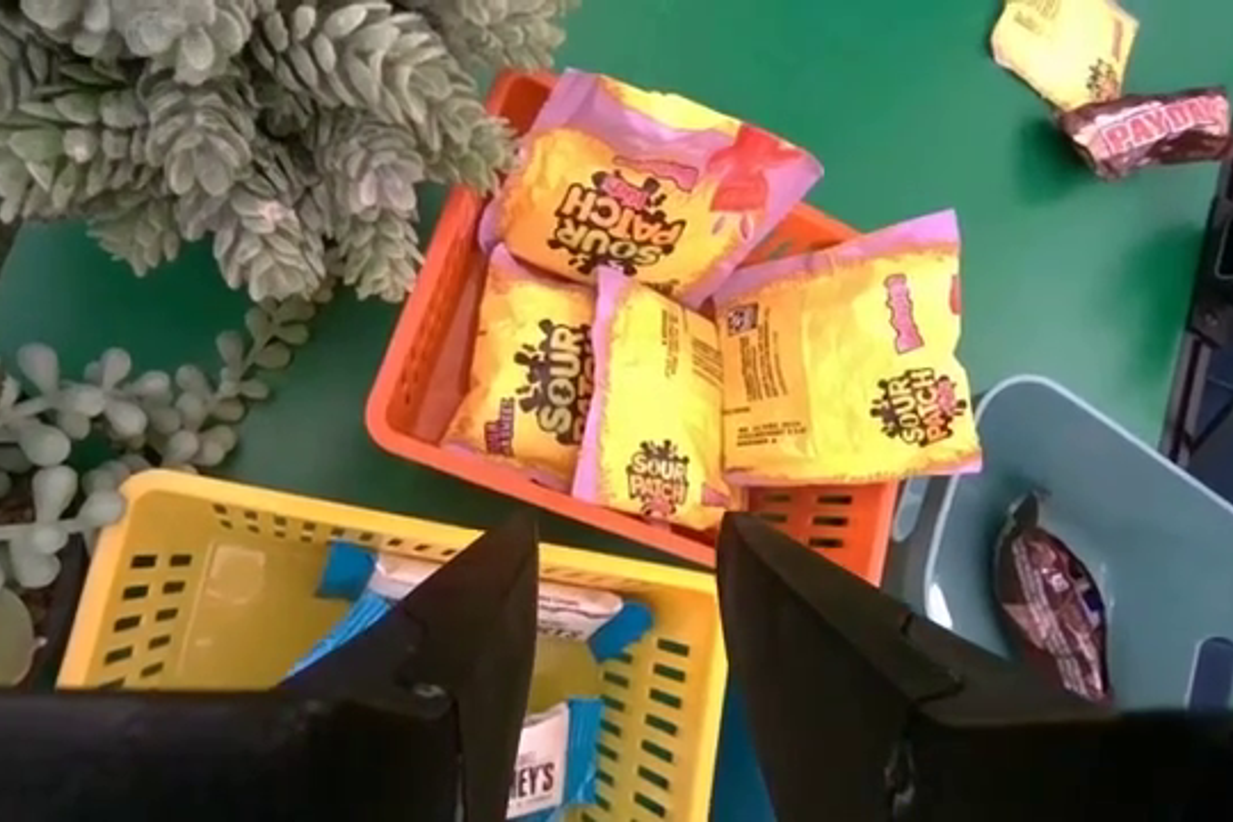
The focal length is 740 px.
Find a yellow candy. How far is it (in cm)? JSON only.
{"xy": [651, 444], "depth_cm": 22.5}
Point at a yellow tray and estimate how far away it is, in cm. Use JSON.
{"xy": [204, 615], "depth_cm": 20.7}
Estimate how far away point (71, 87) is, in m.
0.125
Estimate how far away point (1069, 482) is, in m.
0.280
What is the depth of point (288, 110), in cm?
14.4
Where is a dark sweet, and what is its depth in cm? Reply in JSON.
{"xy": [1133, 133], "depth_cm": 32.9}
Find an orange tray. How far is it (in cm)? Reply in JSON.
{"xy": [834, 517], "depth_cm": 23.0}
